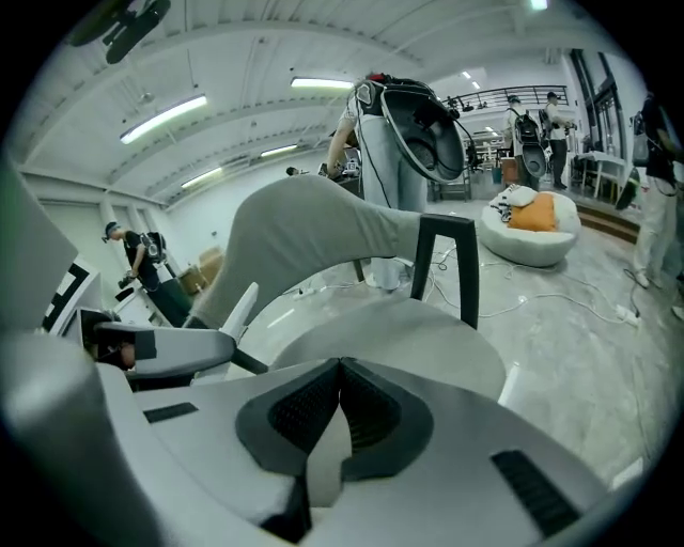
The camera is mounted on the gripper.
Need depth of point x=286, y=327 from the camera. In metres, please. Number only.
1.115
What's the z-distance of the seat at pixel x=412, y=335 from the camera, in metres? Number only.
0.285
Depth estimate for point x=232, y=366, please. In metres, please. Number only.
0.913
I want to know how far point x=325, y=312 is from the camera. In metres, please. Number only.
1.126
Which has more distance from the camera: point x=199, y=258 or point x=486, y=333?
point x=199, y=258
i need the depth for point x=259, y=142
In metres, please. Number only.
3.421
